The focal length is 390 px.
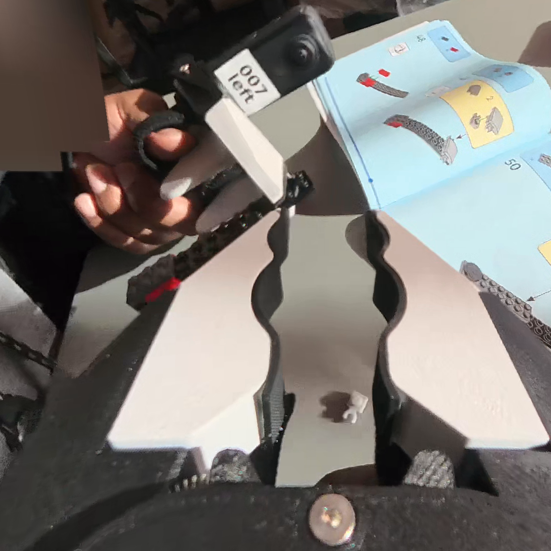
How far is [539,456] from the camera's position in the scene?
59mm

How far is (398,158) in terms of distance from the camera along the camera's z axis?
0.23 metres

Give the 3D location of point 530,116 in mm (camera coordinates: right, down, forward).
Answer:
(157, -98, 212)

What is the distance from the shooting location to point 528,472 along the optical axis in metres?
0.06

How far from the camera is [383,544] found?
0.05 meters

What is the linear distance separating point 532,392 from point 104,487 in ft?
0.24

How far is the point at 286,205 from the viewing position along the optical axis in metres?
0.17

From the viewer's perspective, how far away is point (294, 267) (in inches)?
9.98

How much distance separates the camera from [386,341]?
8.1cm

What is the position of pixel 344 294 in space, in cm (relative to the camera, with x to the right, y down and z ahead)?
(4.3, 1.0, 23.0)

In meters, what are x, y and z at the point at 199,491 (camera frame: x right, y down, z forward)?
(-0.009, 0.029, 0.057)

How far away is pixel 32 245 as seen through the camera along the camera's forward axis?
1.110ft

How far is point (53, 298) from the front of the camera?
32.9 cm

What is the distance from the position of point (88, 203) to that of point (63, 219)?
100 mm
